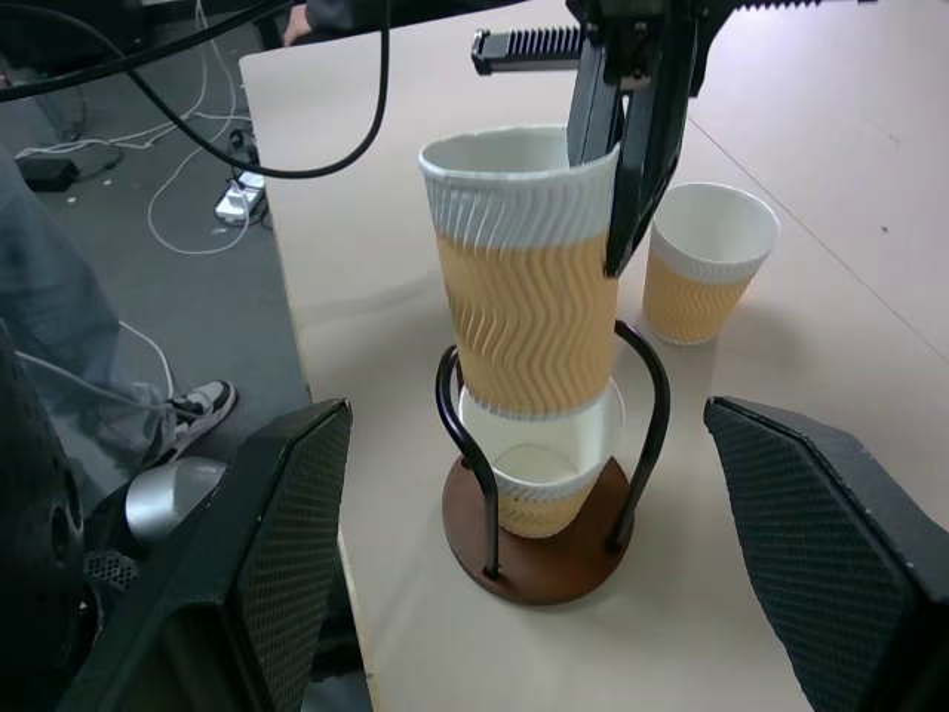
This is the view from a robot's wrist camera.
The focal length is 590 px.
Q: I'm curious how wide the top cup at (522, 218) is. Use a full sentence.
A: To grasp the top cup at (522, 218), the gripper must open about 5.0 centimetres.
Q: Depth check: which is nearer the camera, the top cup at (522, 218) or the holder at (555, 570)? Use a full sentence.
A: Looking at the top cup at (522, 218) and the holder at (555, 570), the camera sits closer to the top cup.
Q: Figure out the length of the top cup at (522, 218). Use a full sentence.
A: At full length, the top cup at (522, 218) measures close to 10.5 centimetres.
